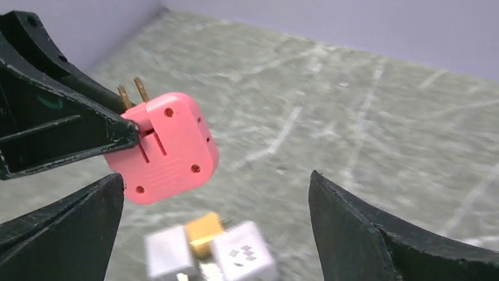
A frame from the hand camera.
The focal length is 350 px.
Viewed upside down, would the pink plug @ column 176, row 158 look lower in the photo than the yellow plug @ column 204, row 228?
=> yes
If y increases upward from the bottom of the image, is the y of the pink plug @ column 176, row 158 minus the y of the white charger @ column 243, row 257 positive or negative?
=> positive
